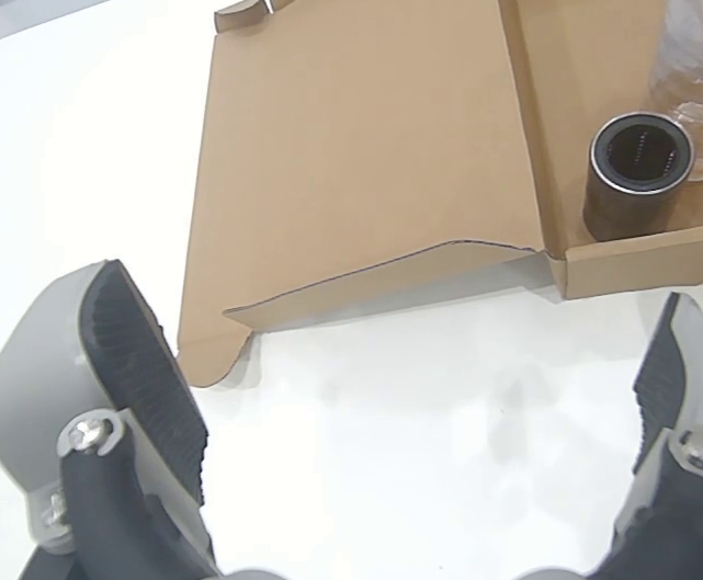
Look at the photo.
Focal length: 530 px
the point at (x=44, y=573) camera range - 0.08 m
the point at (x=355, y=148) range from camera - 0.36 m
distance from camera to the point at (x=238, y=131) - 0.44 m
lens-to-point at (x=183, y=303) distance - 0.41 m
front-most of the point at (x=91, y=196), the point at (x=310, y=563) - the point at (x=310, y=563)
